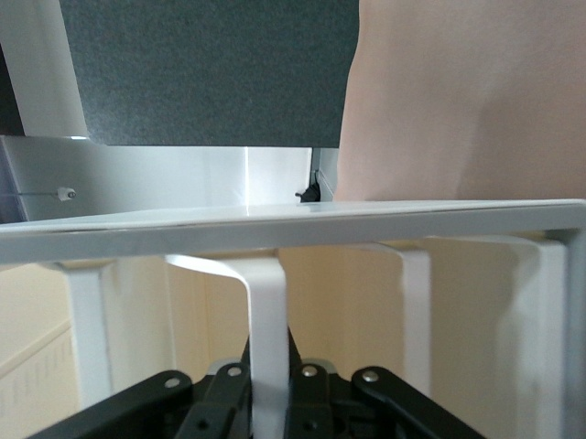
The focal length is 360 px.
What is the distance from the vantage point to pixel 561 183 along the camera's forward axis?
0.19 m

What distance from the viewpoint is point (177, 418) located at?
107 millimetres

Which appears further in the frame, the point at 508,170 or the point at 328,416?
the point at 508,170

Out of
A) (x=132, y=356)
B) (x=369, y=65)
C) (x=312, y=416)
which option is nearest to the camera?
(x=312, y=416)

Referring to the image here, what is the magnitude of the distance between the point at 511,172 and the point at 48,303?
0.976 ft

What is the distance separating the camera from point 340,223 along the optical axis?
13.9 centimetres

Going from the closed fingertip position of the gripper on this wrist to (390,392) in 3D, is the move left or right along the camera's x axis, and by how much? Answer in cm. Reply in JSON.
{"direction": "right", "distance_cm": 3.9}

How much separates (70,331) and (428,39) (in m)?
0.37

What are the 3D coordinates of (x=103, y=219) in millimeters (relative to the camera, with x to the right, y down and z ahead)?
(-101, -2, 185)

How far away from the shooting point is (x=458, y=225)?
0.15 metres

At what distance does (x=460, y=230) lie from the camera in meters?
0.15

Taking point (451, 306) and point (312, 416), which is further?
point (451, 306)

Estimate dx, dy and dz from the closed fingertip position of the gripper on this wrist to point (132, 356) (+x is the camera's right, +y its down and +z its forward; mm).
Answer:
(-62, -3, -8)

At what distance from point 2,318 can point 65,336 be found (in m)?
0.05

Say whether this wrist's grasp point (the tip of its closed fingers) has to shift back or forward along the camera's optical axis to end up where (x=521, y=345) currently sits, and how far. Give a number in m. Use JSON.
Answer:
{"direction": "forward", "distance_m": 0.019}

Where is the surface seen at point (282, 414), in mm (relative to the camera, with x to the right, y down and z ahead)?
(-5, 64, 118)

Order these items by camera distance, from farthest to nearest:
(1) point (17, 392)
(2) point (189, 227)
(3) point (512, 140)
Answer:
(3) point (512, 140), (1) point (17, 392), (2) point (189, 227)

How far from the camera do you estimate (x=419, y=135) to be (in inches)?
13.30

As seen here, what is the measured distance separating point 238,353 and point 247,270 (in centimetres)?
14.4

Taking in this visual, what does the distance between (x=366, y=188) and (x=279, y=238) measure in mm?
363

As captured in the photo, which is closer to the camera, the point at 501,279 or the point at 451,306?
the point at 501,279

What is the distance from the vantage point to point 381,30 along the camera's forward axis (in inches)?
16.73

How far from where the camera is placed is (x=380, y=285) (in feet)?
0.62

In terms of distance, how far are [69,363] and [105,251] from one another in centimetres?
14.5

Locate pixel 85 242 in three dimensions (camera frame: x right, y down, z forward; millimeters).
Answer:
(-75, 7, 126)

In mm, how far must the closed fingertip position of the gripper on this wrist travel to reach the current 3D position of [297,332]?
125

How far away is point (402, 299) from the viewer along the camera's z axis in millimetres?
156
